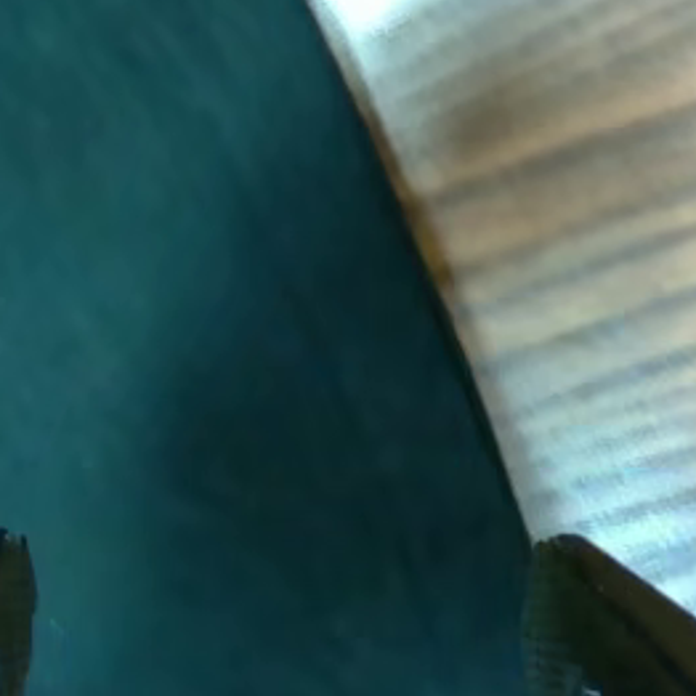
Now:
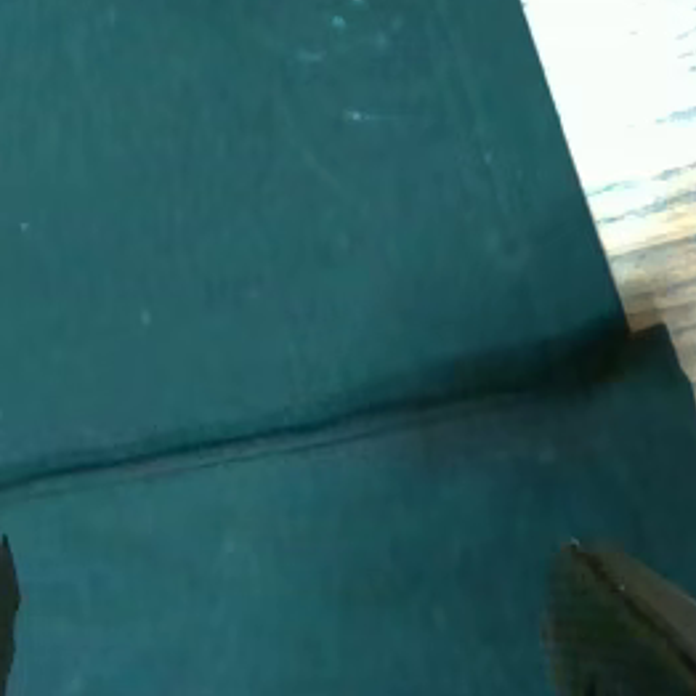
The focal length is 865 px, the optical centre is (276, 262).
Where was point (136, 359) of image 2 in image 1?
out of view
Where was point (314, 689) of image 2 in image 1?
out of view
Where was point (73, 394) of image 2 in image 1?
out of view
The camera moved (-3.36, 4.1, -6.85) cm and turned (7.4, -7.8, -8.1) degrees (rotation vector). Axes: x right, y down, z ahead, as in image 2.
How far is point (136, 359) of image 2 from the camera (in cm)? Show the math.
In image 1: out of view, so can't triangulate
Estimated depth: about 23.5 cm
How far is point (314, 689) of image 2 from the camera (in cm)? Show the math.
In image 1: out of view, so can't triangulate
Estimated depth: about 22.9 cm
